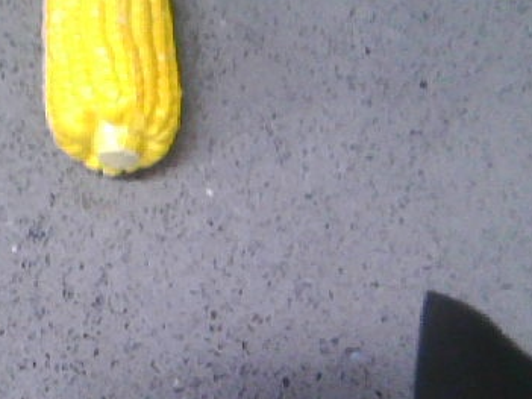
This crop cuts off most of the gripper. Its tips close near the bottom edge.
claw tip to the corn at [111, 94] distance	15cm
